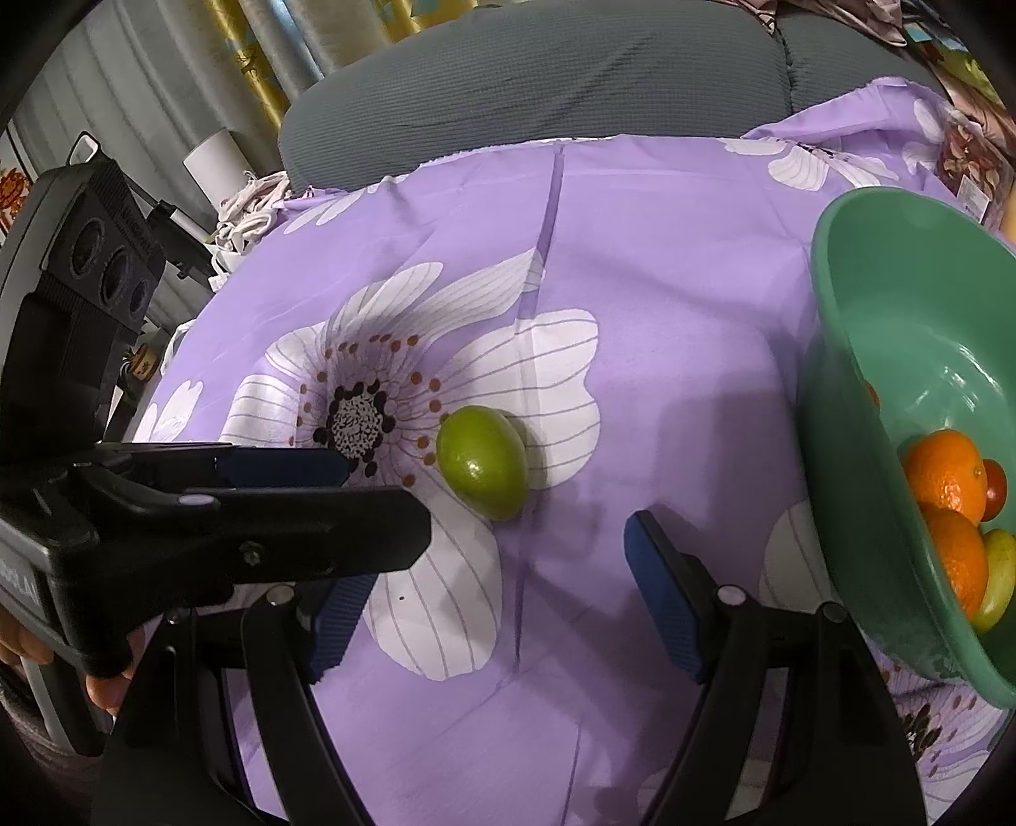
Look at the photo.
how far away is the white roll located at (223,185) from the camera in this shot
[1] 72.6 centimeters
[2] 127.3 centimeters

1

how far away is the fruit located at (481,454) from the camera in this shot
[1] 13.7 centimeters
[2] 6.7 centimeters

1

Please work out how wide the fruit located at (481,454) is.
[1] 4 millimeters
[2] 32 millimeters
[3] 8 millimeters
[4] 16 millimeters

2

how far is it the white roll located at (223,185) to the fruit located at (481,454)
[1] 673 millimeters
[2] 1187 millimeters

2

